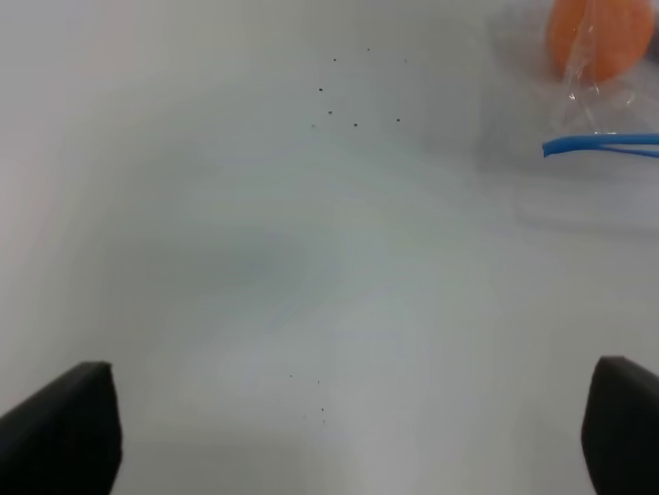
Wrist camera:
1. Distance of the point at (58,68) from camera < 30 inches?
Yes.
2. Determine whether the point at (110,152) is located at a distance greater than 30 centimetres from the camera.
Yes.
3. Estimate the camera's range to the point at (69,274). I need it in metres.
Around 0.416 metres.
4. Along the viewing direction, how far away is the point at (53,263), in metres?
Around 0.422 metres.
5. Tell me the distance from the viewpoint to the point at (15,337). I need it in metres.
Around 0.391 metres.
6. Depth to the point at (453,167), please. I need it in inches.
Around 17.6 inches.
